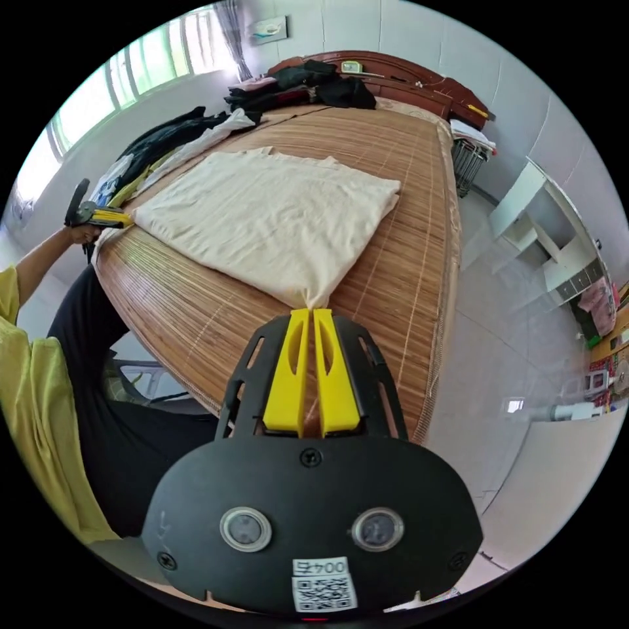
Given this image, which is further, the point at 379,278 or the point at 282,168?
the point at 282,168

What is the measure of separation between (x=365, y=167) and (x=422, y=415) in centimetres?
57.9

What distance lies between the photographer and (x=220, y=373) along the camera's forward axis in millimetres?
181

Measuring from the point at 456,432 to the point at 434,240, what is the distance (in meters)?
1.045

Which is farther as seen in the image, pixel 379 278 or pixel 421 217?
pixel 421 217

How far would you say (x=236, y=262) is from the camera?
10.03 inches

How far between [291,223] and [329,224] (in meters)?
0.067

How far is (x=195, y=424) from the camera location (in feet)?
0.732

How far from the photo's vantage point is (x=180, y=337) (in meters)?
0.195

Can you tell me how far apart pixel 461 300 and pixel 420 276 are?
1040 millimetres

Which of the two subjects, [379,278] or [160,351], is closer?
[160,351]

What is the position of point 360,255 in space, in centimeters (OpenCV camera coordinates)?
(7.0, -10.5, 28.1)

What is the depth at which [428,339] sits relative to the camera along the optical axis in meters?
0.223

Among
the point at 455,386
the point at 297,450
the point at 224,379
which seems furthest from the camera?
the point at 455,386

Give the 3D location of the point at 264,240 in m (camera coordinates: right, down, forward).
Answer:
(-0.087, -0.134, 0.283)

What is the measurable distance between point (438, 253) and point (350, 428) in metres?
0.354

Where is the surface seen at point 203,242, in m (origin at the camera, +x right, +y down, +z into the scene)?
(-0.208, -0.144, 0.282)

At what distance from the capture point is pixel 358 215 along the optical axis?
303 millimetres

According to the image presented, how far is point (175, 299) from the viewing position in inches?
8.55

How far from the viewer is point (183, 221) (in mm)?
319

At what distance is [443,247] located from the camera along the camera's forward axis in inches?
11.54

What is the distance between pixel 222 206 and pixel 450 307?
49.6cm

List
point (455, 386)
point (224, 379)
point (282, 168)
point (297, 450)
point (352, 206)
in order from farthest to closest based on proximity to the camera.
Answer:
1. point (455, 386)
2. point (282, 168)
3. point (352, 206)
4. point (224, 379)
5. point (297, 450)
